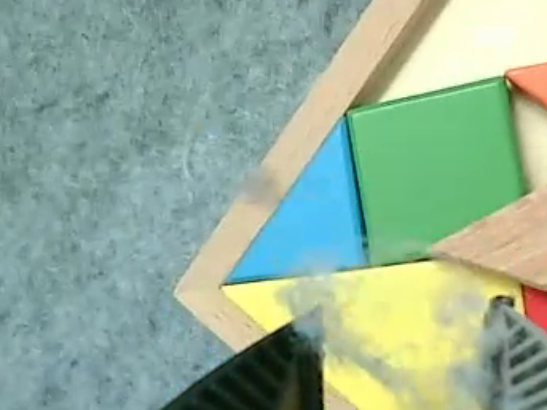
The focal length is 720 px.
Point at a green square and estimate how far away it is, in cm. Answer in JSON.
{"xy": [439, 168], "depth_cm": 15.3}
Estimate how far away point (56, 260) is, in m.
0.191
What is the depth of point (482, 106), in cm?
15.0
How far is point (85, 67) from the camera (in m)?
0.189
